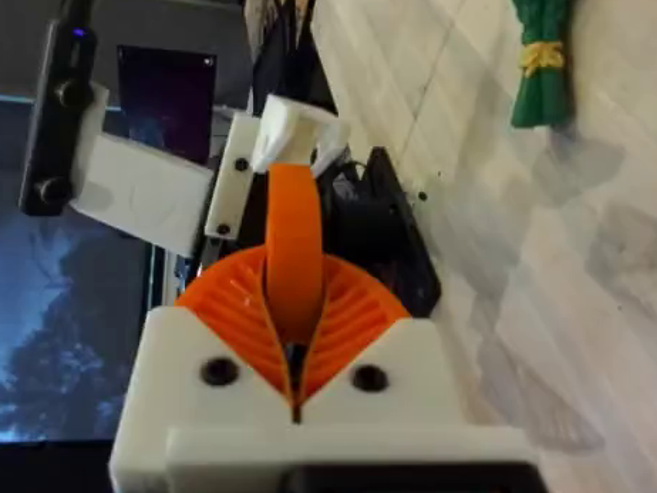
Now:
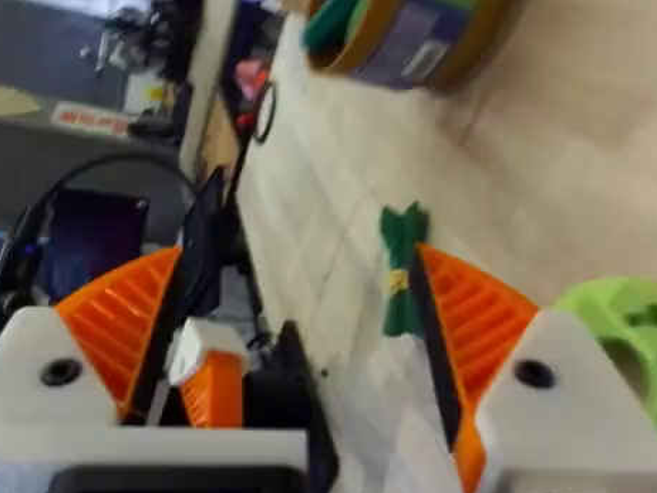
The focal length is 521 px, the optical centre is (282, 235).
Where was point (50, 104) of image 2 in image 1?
out of view
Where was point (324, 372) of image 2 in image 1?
[422, 196]
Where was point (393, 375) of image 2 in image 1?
[517, 178]
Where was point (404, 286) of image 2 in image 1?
[543, 62]
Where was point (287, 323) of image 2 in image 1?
[377, 150]
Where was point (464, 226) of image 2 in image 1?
out of view
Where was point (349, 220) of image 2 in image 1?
[457, 9]
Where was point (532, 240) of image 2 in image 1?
out of view
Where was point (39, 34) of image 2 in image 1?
out of view
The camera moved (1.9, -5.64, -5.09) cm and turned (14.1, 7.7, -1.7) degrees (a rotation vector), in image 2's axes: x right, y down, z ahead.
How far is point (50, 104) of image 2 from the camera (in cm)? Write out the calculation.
In image 1: out of view, so can't triangulate
Estimated depth ≈ 368.7 cm
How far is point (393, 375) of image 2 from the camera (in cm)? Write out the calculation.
In image 1: (517, 178)
Lens distortion: small
Without the rotation = (517, 178) rotated by (-14.1, -7.7, 1.7) degrees = (437, 312)
Disparity in y = 312 − 375 = -63 px
Pixels from centre = 312 − 235 = 77 px
Depth = (focal length × move down − pixels from centre × move ahead) ÷ disparity = (521 × (-5.64) − 77 × (-5.09)) ÷ (-63) = (-2938.44 − (-391.93)) ÷ (-63) = -2546.51 ÷ (-63) = 40.4 cm
